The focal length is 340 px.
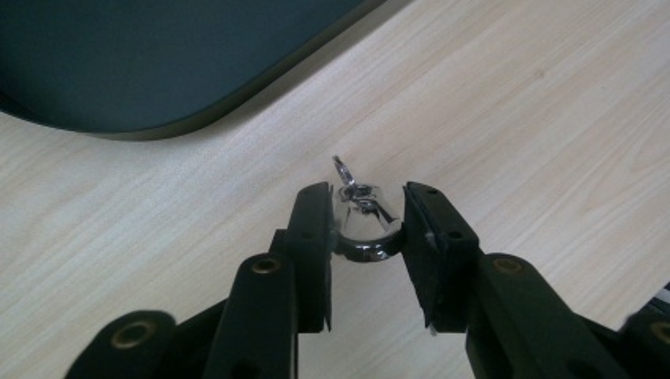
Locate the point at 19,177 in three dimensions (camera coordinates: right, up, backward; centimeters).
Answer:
(-13.9, 0.5, -15.0)

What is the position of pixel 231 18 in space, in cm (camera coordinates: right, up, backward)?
(-4.9, 8.2, -16.2)

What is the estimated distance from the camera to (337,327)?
0.18m

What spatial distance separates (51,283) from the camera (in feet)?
0.50

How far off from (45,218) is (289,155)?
0.11m

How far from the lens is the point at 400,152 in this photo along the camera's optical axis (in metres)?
0.18

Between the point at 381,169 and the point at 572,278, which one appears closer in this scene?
the point at 381,169

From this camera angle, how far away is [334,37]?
16.9 cm

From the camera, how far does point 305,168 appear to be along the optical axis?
171 mm

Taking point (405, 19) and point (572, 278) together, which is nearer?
point (405, 19)

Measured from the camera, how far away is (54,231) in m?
0.15

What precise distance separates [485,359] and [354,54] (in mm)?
148

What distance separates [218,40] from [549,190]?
194 mm

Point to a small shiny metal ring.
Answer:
[361,226]

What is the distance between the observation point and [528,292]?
6.3cm

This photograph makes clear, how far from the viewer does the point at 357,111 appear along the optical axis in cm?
17.4

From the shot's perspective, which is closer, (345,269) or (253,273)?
(253,273)

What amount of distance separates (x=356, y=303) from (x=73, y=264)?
0.13 m
